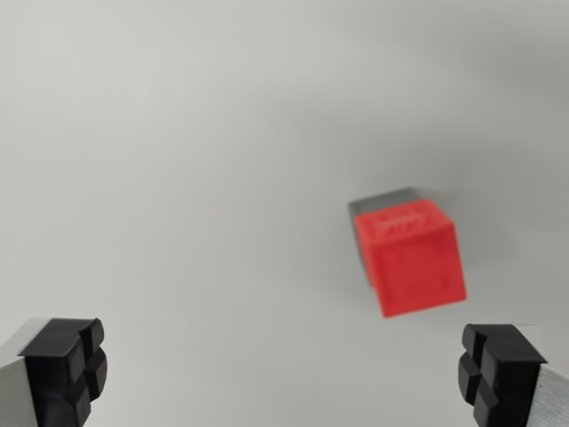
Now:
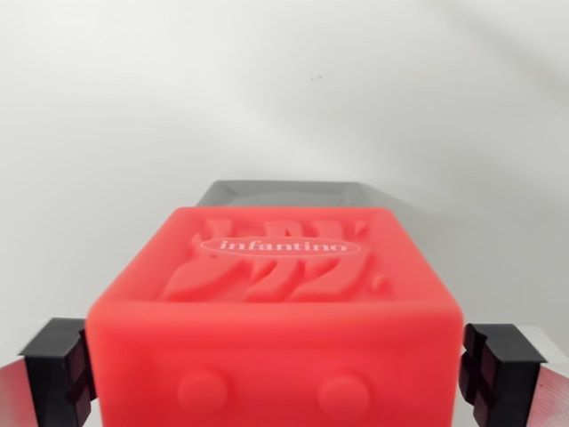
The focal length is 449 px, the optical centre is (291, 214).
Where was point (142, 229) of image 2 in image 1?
[322, 230]
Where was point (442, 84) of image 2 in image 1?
[435, 138]
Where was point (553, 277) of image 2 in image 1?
[508, 204]
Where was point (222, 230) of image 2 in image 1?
[379, 219]
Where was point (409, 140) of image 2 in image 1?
[427, 164]
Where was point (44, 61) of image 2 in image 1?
[272, 174]
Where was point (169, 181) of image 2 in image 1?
[329, 208]
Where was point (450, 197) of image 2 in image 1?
[451, 182]
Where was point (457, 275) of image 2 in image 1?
[464, 215]
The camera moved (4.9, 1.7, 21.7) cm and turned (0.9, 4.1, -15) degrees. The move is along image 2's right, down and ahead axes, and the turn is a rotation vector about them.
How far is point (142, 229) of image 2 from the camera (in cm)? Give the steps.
Match in image 1: (322, 230)
Lens distortion: small
With the camera's turn undone = (322, 230) rotated by (-0.9, -4.1, 15) degrees = (284, 240)
Disparity in x = 284 - 142 = 142 px
Pixels from centre = 284 - 291 = -7 px
Depth = (focal length * move right - pixels from centre * move ahead) / disparity = (449 * 4.9 - (-7) * 21.7) / 142 = (2200.1 - (-151.9)) / 142 = 2352 / 142 = 16.6 cm
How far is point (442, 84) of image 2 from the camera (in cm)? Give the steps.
Match in image 1: (435, 138)
Lens distortion: small
With the camera's turn undone = (435, 138) rotated by (-0.9, -4.1, 15) degrees = (414, 181)
Disparity in y = 181 - 84 = 97 px
Pixels from centre = 181 - 214 = -33 px
Depth = (focal length * move down - pixels from centre * move ahead) / disparity = (449 * 1.7 - (-33) * 21.7) / 97 = (763.3 - (-716.1)) / 97 = 1479.4 / 97 = 15.3 cm
